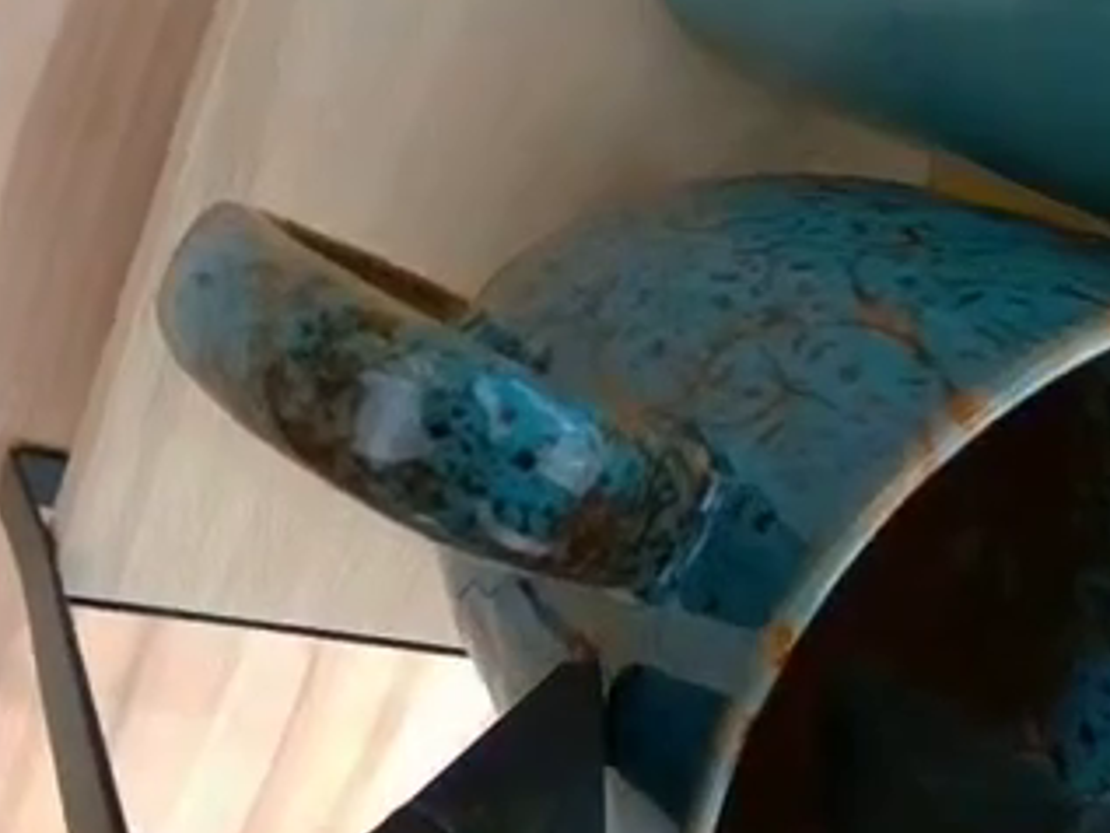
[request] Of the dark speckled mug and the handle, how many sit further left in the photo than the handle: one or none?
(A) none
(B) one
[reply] (A) none
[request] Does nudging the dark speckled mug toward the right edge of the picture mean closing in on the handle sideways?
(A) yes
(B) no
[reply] (B) no
